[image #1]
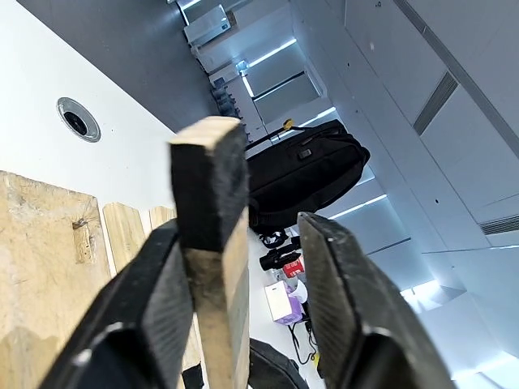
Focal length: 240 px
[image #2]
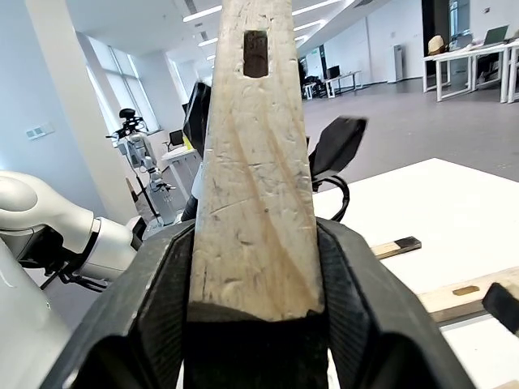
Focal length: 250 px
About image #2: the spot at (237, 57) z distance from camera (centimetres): 9.8
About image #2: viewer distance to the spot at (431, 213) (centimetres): 49.8
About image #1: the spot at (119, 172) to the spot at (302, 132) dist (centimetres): 61.4
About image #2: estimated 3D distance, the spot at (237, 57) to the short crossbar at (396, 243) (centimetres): 43.7
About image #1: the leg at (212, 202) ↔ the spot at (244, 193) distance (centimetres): 2.9
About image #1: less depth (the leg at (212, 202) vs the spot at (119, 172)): leg at (212, 202)
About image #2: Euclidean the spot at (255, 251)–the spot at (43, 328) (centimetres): 30.4
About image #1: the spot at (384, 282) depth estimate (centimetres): 5.9
